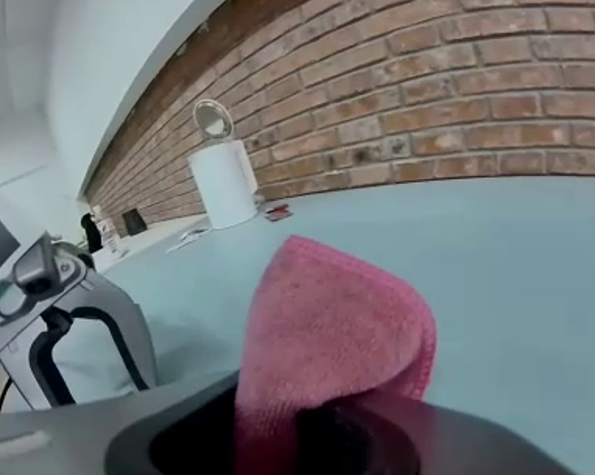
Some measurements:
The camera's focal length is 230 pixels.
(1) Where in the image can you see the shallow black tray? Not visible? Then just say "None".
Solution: None
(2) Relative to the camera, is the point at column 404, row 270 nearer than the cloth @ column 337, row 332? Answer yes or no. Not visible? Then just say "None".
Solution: No
